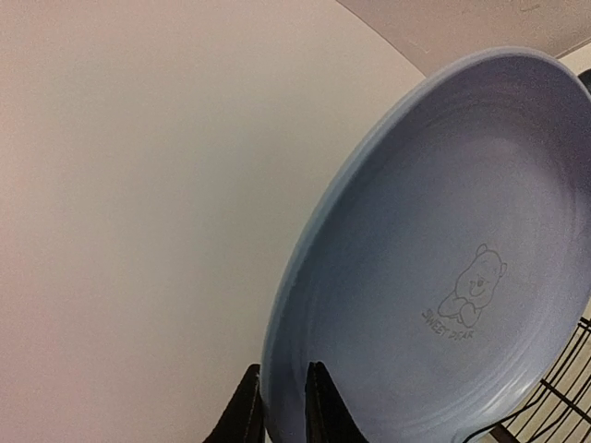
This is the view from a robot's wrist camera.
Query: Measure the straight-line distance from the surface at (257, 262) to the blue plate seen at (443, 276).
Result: The actual distance between the surface at (257, 262) and the blue plate seen at (443, 276) is close to 24.1 centimetres.
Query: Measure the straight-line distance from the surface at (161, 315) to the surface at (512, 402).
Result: The actual distance between the surface at (161, 315) and the surface at (512, 402) is close to 29.8 centimetres.
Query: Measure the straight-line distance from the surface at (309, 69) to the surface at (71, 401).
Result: The actual distance between the surface at (309, 69) and the surface at (71, 401) is close to 52.7 centimetres.
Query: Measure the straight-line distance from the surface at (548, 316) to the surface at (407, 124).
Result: The actual distance between the surface at (548, 316) and the surface at (407, 124) is close to 16.6 centimetres.
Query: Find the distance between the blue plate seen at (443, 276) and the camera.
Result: Seen from the camera, the blue plate seen at (443, 276) lies at a depth of 11.5 centimetres.
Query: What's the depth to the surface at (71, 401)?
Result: Relative to the camera, the surface at (71, 401) sits at a depth of 20.8 centimetres.
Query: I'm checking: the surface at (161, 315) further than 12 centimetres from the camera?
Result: Yes.
